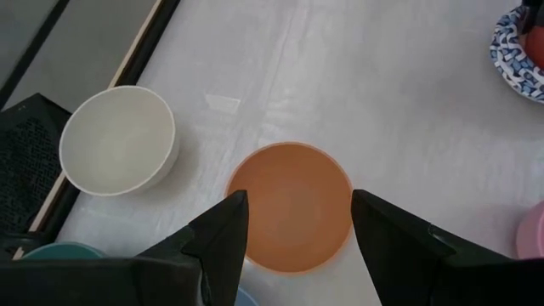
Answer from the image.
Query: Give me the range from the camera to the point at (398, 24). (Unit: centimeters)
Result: 48.8 cm
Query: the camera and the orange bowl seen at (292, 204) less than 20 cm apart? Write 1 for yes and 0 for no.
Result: 0
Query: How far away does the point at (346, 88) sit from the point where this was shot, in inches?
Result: 17.5 in
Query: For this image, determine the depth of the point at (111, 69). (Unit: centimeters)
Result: 154.8 cm
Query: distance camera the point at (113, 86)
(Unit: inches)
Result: 17.4 in
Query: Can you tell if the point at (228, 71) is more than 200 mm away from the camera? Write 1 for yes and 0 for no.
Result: 1
